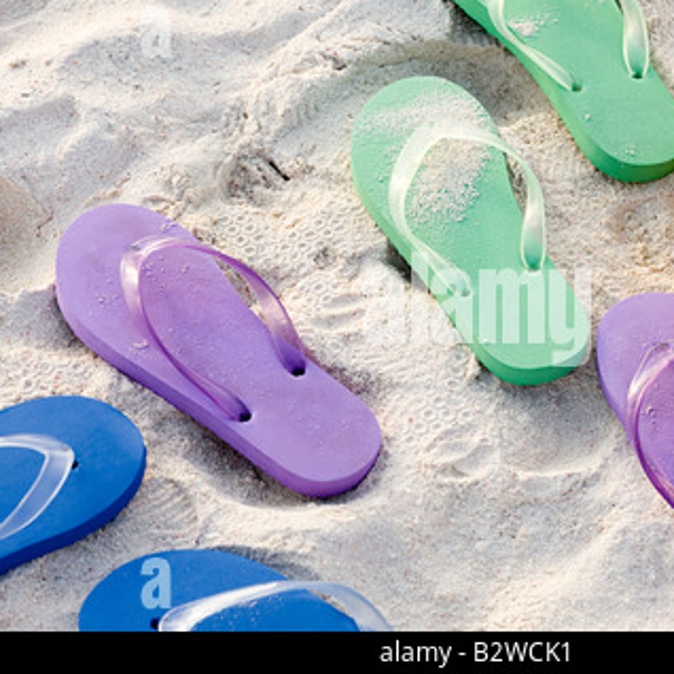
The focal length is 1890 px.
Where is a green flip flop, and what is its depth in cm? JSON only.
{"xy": [469, 227], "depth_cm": 141.7}
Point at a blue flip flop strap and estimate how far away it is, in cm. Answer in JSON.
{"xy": [272, 590], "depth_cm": 118.4}
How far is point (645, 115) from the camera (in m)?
1.497
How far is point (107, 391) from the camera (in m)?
1.327
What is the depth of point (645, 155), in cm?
146.6
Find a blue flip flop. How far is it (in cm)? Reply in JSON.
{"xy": [219, 598], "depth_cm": 119.0}
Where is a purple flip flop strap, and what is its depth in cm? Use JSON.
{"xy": [662, 482], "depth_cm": 127.5}
